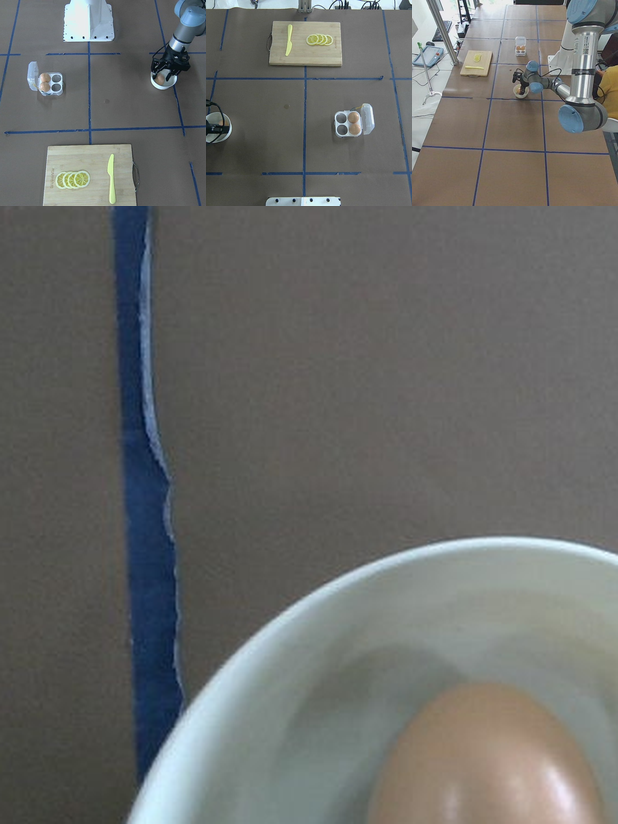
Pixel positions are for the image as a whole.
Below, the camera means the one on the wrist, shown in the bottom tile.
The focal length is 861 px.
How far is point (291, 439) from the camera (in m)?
0.192
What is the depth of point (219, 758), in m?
0.152
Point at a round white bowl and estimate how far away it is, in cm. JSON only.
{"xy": [389, 593], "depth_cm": 16.1}
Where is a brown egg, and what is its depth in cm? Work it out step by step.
Position in the image: (487, 787)
Opposite edges: (376, 785), (598, 785)
Size in the image = 598 − 376 = 222 px
Real size ≈ 4.2 cm
Depth = focal length × real size ÷ size in the image = 861 × 4.2 ÷ 222 = 16.3 cm
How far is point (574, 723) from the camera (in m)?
0.180
